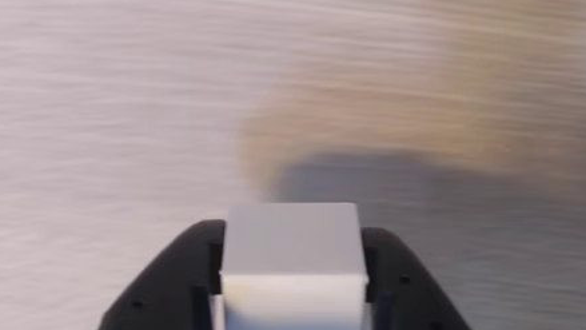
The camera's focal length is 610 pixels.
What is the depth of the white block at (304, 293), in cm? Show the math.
Physical size ≈ 2.6 cm
Edges: (223, 293), (363, 293)
Size in the image = 363 − 223 = 140 px
Depth = focal length × physical size / size in the image = 610 × 2.6 / 140 = 11.3 cm
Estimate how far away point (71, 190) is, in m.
0.168
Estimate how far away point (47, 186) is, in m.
0.168
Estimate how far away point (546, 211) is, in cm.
15.0
